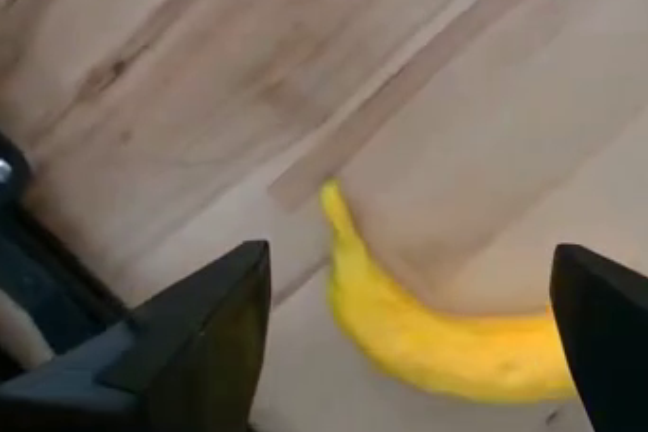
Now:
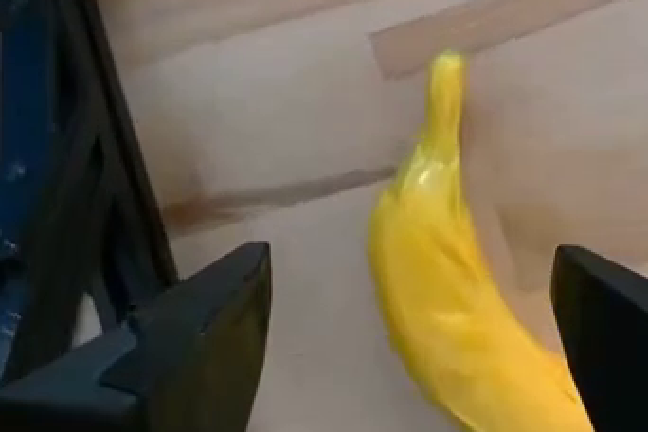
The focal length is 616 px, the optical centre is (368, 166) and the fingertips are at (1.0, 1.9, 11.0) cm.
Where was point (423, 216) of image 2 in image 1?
[359, 296]
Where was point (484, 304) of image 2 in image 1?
[415, 321]
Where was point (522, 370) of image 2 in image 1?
[454, 347]
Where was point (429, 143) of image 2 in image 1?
[340, 245]
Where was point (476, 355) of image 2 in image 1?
[426, 353]
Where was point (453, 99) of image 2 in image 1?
[340, 212]
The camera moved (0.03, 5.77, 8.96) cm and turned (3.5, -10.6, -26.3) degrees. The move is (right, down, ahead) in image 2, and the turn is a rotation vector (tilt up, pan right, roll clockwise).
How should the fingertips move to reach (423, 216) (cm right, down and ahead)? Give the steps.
Match in image 1: (359, 296)
Lens distortion: small
With the camera's turn undone = (359, 296) rotated by (-3.5, 10.6, 26.3) degrees = (404, 344)
Disparity in y = 344 − 216 = 128 px
Pixels from centre = 344 − 166 = 178 px
Depth = (focal length × move down − pixels from centre × move ahead) / disparity = (616 × 5.77 − 178 × 8.96) / 128 = (3554.32 − 1594.88) / 128 = 1959.44 / 128 = 15.3 cm
Right of the camera = (x − centre x) × depth / focal length = (423 − 368) × 15.3 / 616 = 1.4 cm
Down from the camera = (y − centre y) × depth / focal length = (216 − 166) × 15.3 / 616 = 1.2 cm
Offset = (right, down, depth) − fingertips = (1.4, 1.2, 15.3) − (1.0, 1.9, 11.0) = (0.4, -0.7, 4.3) cm
Would closing now pinch that exact spot? no
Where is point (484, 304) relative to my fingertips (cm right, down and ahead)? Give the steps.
Match in image 1: (415, 321)
Lens distortion: small
With the camera's turn undone = (415, 321) rotated by (-3.5, 10.6, 26.3) degrees = (444, 395)
Disparity in y = 395 − 304 = 91 px
Pixels from centre = 395 − 166 = 229 px
Depth = (focal length × move down − pixels from centre × move ahead) / disparity = (616 × 5.77 − 229 × 8.96) / 91 = (3554.32 − 2051.84) / 91 = 1502.48 / 91 = 16.5 cm
Right of the camera = (x − centre x) × depth / focal length = (484 − 368) × 16.5 / 616 = 3.1 cm
Down from the camera = (y − centre y) × depth / focal length = (304 − 166) × 16.5 / 616 = 3.7 cm
Offset = (right, down, depth) − fingertips = (3.1, 3.7, 16.5) − (1.0, 1.9, 11.0) = (2.1, 1.8, 5.5) cm
Would closing now pinch that exact spot? no
